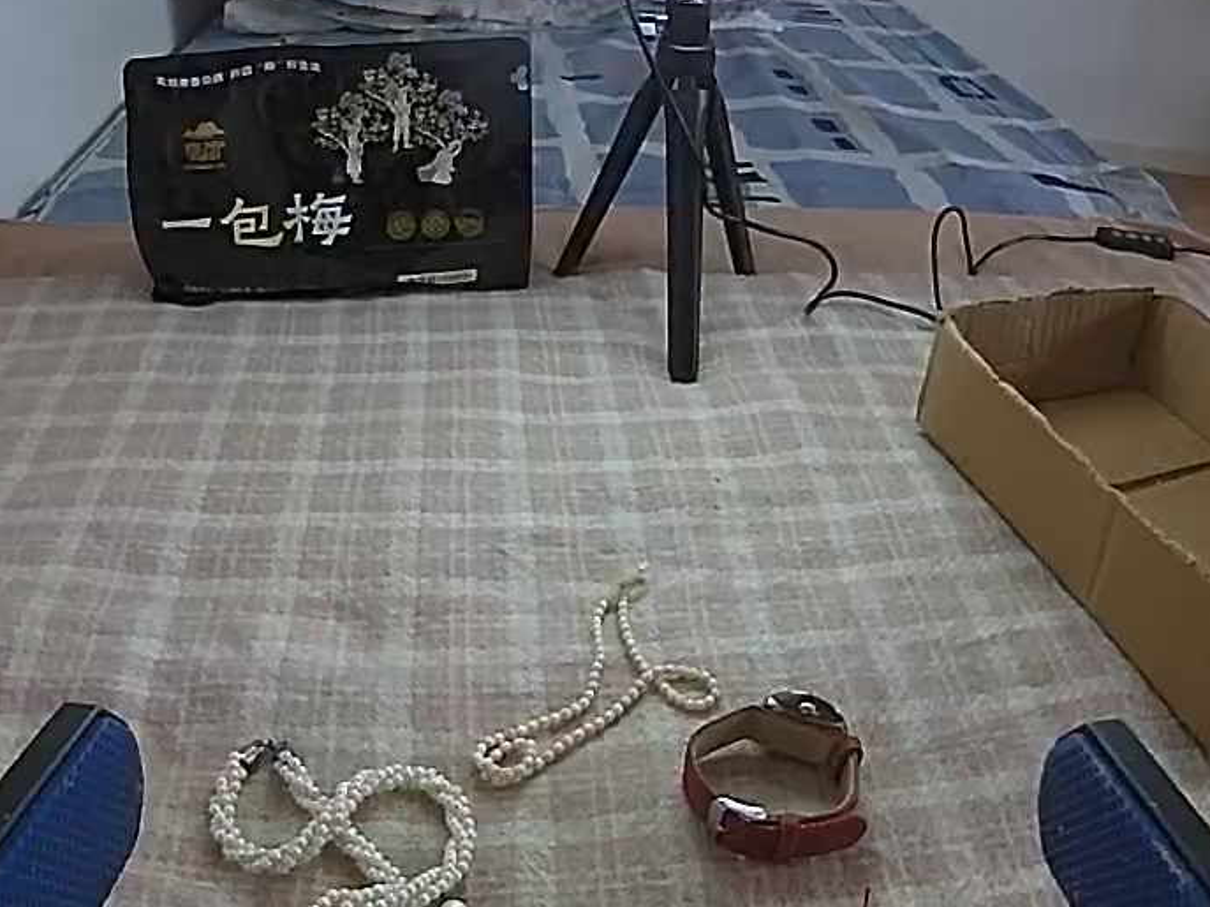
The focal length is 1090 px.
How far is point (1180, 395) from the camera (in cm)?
54.2
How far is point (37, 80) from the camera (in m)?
0.823
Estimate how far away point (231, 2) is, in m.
1.197
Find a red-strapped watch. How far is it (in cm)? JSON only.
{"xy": [796, 728], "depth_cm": 35.5}
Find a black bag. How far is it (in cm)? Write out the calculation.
Position in the image: (346, 162)
Endpoints: (325, 44), (337, 292)
Apparent size = √((337 − 325)² + (292 − 44)²) = 248 px
True size ≈ 14.4 cm
Depth = focal length × true size / apparent size = 1090 × 14.4 / 248 = 63.3 cm
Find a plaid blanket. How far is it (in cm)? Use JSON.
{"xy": [346, 529], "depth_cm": 45.5}
